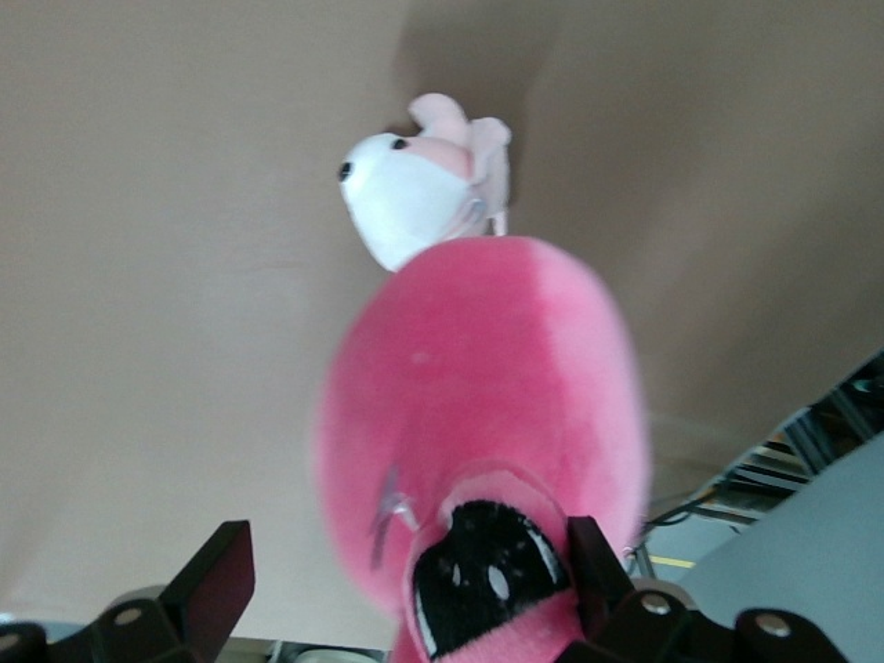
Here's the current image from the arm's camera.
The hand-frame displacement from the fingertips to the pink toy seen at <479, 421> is 0.9 inches to the right, 1.1 inches up and 0.7 inches forward.
